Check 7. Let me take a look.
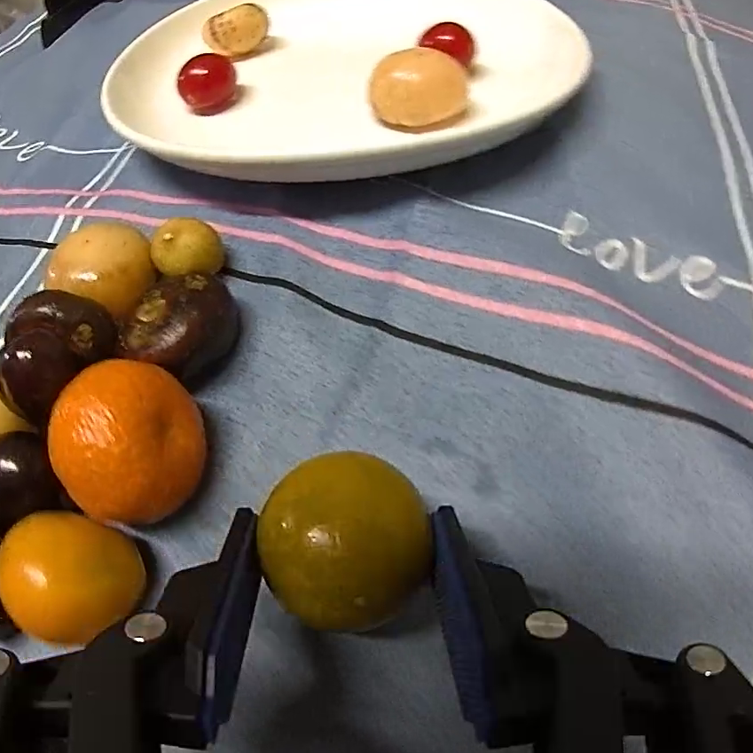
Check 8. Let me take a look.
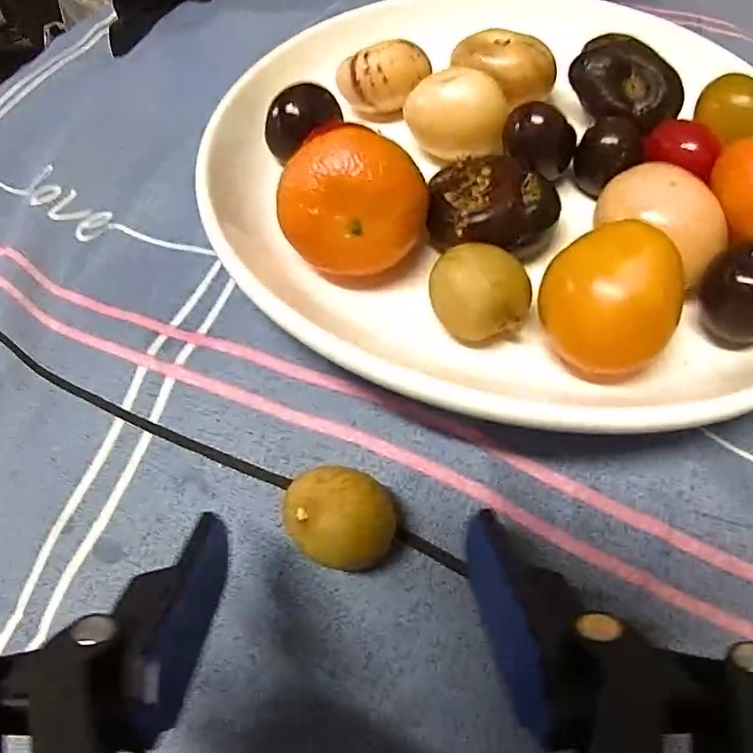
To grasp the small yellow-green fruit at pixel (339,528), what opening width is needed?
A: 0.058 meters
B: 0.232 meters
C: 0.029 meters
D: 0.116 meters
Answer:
C: 0.029 meters
